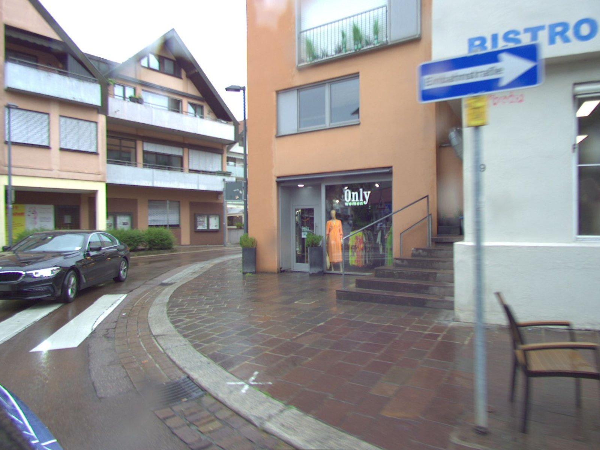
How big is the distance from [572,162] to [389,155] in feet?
17.1

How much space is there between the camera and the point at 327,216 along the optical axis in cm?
1094

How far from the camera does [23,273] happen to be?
24.6 feet

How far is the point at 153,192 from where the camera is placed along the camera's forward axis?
24016mm

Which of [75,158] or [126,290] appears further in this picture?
[75,158]

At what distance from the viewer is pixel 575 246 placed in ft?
15.2

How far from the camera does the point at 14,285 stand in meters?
7.35

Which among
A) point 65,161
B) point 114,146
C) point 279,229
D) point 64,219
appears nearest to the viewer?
point 279,229

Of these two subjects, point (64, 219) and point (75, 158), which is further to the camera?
point (64, 219)

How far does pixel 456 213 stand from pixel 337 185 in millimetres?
3286

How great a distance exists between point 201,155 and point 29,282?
66.0ft

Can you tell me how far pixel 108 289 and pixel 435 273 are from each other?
800 centimetres

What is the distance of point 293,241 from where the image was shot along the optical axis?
12.2 meters

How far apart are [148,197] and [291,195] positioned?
1482cm

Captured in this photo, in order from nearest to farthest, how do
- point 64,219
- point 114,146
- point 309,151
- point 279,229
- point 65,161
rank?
1. point 309,151
2. point 279,229
3. point 65,161
4. point 64,219
5. point 114,146

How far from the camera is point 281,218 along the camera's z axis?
463 inches

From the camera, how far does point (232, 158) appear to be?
4061cm

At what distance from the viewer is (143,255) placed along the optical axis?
65.9ft

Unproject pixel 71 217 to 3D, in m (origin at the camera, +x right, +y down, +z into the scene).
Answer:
(-12.86, -0.40, 21.65)

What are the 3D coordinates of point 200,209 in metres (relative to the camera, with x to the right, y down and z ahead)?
(-6.92, -1.08, 26.33)

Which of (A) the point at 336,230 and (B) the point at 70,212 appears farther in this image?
(B) the point at 70,212

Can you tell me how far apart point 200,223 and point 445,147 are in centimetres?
2010

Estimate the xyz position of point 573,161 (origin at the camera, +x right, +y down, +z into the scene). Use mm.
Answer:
(3558, -802, 4718)
